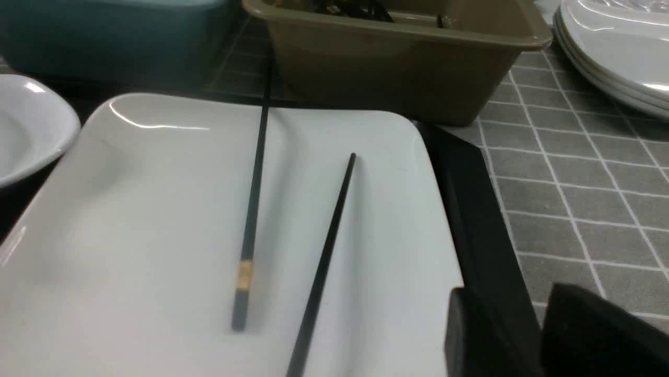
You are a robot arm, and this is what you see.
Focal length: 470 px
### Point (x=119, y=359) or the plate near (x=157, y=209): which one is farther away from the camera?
the plate near (x=157, y=209)

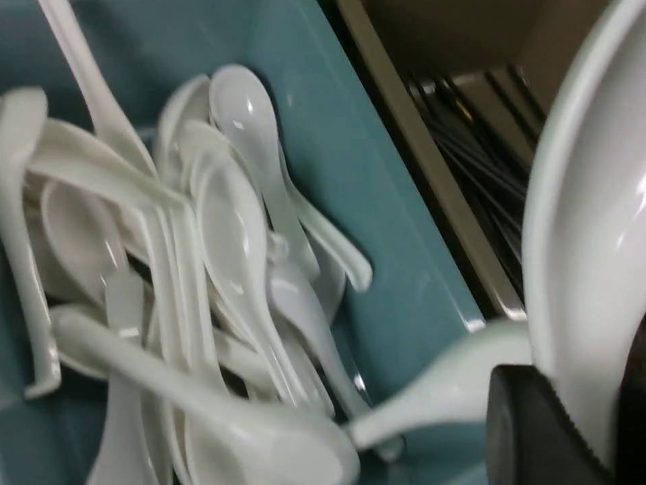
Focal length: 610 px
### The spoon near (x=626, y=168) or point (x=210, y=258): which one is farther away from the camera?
point (x=210, y=258)

